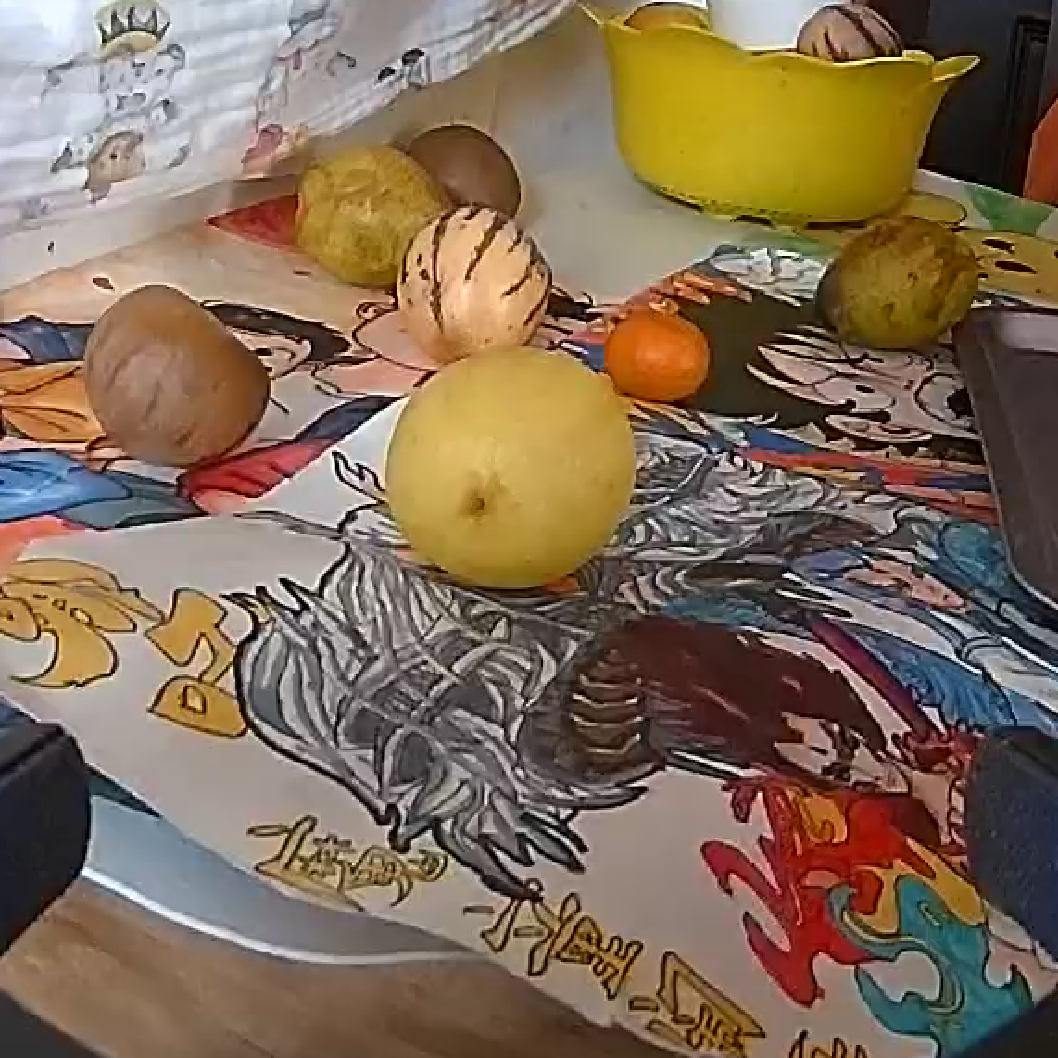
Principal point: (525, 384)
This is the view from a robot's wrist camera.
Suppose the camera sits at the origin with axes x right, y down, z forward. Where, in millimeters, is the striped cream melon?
(-17, -38, 434)
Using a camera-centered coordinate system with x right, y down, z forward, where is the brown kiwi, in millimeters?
(-88, -7, 338)
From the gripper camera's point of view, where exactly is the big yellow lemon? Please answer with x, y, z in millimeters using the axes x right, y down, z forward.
(-3, 14, 289)
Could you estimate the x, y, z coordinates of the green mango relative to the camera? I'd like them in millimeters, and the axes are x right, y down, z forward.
(142, -46, 510)
